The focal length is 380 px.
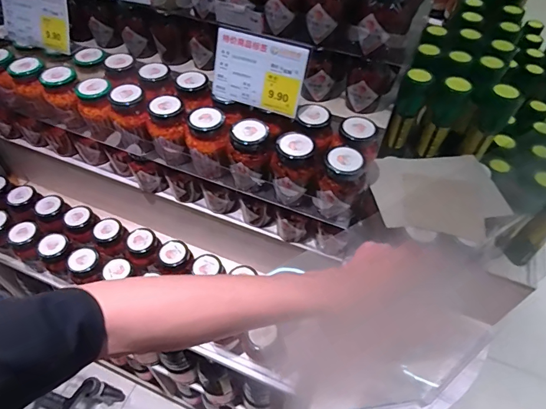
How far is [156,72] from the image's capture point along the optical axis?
676mm

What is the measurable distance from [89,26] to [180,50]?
21.0 cm

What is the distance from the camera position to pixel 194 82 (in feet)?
2.15

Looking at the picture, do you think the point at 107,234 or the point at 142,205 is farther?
the point at 142,205

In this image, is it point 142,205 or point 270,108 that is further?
point 142,205

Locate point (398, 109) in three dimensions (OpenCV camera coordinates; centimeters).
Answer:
(22.9, -17.2, 69.7)

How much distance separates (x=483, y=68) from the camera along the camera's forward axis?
70.1cm

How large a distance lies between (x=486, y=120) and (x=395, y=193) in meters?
0.21

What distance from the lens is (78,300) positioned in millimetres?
310

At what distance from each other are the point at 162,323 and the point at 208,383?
667 millimetres

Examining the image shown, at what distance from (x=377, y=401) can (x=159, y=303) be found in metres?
0.74

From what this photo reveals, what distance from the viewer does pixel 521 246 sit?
784 mm

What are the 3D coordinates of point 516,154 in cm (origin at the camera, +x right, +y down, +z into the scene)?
(52.0, -10.8, 81.9)

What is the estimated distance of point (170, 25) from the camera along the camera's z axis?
745 mm

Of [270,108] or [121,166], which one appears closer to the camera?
[270,108]

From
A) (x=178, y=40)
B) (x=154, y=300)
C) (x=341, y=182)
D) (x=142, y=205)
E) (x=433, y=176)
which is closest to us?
(x=154, y=300)

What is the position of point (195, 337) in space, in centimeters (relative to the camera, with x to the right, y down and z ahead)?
(-7.1, 12.1, 34.8)

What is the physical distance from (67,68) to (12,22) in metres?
0.16

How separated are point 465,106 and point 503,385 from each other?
1381 millimetres

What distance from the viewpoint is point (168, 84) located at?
0.68 metres

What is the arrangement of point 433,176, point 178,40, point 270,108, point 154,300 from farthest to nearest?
point 178,40 → point 433,176 → point 270,108 → point 154,300

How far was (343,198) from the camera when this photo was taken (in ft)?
1.84

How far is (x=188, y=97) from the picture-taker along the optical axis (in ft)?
2.17
